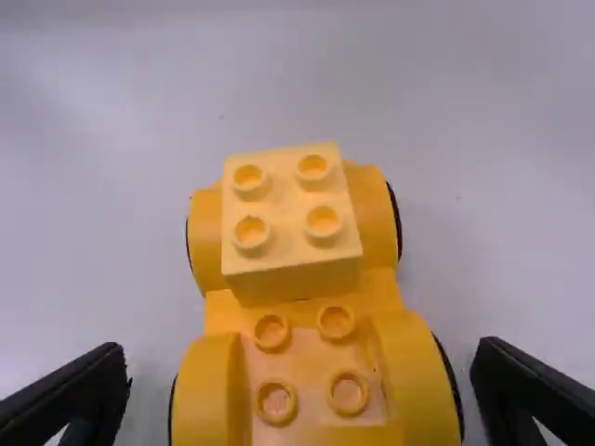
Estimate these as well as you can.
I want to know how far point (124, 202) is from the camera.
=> 147 mm.
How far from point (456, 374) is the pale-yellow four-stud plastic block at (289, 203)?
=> 65 mm.
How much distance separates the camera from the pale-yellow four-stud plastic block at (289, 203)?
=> 91 mm.
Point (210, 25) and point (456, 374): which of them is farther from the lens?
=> Point (210, 25).
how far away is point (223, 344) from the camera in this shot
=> 84 mm.
